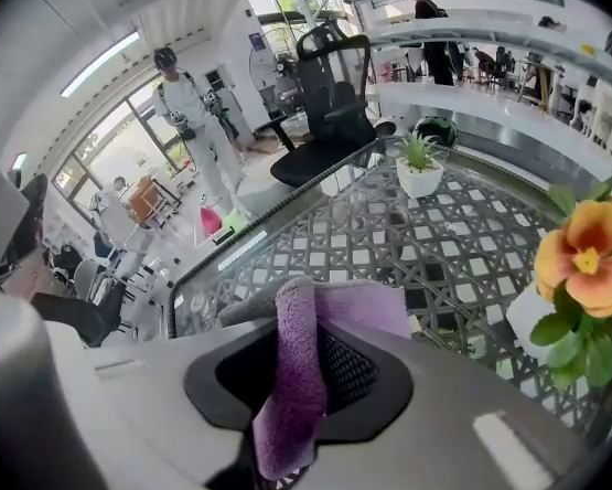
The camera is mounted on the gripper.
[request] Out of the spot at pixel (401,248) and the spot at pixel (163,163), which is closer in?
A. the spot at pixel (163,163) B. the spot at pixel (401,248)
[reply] B.
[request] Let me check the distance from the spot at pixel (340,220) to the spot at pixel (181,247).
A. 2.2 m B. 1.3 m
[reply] A.
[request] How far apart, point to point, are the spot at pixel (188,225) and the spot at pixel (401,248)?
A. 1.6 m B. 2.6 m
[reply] B.
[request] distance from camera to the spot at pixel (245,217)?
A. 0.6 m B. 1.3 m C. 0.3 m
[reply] B.
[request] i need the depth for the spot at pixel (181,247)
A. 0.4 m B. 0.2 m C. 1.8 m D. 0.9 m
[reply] C.
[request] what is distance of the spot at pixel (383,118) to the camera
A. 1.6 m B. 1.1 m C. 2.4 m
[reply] B.
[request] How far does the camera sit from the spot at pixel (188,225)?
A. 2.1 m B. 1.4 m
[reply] A.
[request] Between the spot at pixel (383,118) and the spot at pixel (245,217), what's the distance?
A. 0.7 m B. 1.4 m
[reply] B.
